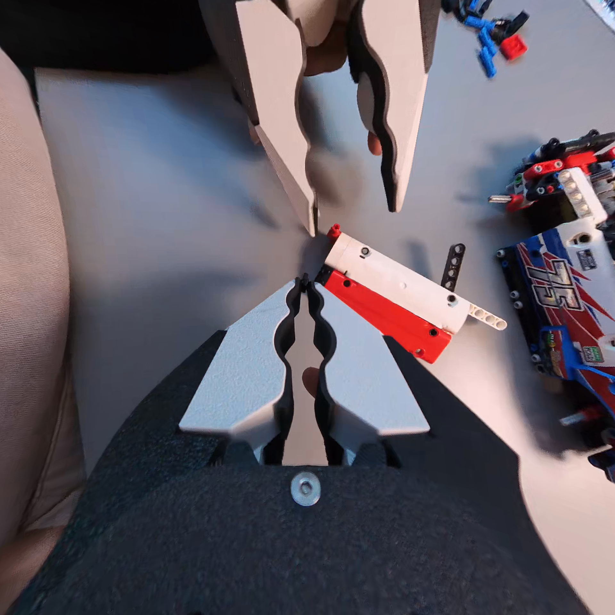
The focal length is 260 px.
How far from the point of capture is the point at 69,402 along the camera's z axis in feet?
0.532

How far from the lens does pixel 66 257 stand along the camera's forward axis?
0.525ft

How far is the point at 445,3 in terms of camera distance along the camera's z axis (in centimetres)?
21.6

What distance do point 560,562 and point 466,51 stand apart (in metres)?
0.392

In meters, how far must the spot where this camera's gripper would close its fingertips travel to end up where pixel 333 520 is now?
0.119

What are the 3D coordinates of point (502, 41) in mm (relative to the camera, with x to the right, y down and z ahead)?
(163, -221, 215)

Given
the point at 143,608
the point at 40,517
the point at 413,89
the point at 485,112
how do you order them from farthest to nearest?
the point at 485,112
the point at 40,517
the point at 413,89
the point at 143,608

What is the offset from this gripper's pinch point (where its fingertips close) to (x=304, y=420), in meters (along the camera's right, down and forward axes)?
(-0.002, 0.090, 0.021)

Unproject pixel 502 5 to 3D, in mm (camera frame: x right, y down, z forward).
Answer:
(169, -263, 224)

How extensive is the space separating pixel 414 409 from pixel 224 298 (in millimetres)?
143

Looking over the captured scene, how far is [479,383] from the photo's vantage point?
0.609 ft

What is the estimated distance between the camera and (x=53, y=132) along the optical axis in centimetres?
18.1

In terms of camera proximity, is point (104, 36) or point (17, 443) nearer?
point (17, 443)

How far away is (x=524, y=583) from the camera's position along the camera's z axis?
0.128ft

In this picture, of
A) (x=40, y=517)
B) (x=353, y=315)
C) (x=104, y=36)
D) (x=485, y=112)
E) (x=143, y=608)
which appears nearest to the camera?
(x=143, y=608)

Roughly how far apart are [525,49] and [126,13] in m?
0.307

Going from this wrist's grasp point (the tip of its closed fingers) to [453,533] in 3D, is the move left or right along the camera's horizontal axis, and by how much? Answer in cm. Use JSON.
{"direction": "right", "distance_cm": 2.5}

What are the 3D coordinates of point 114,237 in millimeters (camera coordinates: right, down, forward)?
(-133, -48, 177)

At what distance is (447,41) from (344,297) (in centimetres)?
24.0

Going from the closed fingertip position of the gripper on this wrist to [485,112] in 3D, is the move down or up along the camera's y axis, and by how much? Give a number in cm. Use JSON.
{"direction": "up", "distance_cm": 14.5}

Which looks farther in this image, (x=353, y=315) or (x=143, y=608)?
(x=353, y=315)

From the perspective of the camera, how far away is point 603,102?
0.725 feet

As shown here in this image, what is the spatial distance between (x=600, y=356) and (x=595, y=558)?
147mm

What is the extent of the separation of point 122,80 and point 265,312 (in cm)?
22.2

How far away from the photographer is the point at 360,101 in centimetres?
16.7

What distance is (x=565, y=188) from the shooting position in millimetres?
165
